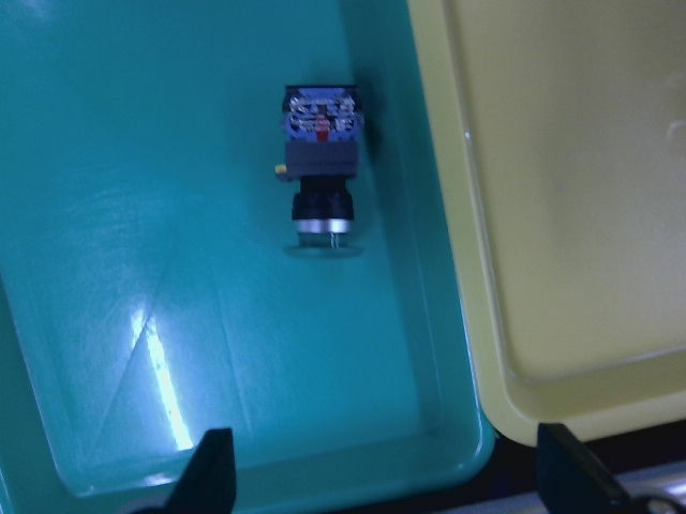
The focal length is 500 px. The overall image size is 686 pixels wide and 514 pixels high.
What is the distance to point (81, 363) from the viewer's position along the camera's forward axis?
26.4cm

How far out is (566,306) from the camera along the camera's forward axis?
268 millimetres

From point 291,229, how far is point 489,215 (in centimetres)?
10.4

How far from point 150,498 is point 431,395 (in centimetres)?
15.4

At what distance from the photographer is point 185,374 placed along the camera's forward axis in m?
0.267

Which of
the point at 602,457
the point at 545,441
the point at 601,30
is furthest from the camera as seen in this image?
the point at 601,30

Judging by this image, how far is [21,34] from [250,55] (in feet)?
0.360

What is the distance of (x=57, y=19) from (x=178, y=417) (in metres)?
0.209

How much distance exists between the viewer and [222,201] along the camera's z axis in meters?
0.255

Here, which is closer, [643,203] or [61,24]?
[61,24]

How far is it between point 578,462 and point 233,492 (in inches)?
3.69

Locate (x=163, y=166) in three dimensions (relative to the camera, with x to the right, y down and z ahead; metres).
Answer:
(-0.091, -0.046, 0.251)

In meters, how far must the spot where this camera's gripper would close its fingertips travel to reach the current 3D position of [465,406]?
0.102

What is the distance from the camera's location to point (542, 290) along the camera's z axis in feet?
0.879

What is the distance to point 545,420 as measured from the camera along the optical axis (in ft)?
0.762

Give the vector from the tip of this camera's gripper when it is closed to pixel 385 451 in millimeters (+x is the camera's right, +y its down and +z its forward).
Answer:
(9, 43, 99)

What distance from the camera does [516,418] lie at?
9.11 inches

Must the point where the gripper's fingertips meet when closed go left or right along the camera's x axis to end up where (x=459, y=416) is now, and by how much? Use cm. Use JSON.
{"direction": "right", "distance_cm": 4.6}

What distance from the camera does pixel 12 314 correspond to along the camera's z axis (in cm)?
25.8

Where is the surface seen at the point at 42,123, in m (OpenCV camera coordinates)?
(-0.149, -0.066, 0.245)

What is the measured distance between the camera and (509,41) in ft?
0.813

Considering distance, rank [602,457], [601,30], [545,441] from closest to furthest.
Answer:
[545,441] → [602,457] → [601,30]

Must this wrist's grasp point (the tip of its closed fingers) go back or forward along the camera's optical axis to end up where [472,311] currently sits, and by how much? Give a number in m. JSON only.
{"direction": "forward", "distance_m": 0.080}

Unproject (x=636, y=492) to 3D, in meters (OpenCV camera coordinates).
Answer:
(0.126, 0.102, 0.215)

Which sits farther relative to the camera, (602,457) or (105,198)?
(105,198)

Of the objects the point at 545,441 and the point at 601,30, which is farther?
the point at 601,30

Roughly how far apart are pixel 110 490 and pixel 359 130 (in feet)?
0.752
